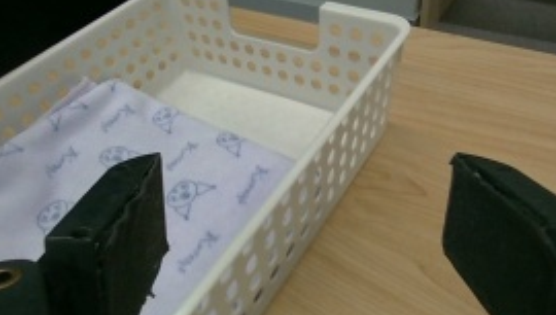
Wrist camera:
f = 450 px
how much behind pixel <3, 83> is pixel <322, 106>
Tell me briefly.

2.7 in behind.

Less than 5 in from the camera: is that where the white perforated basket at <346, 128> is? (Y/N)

N

